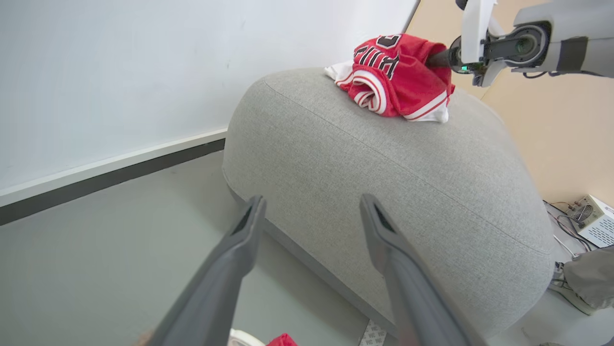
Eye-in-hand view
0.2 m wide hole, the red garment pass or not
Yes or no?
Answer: yes
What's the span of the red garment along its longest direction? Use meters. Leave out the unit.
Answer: 0.197
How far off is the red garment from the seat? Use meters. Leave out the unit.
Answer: 0.145
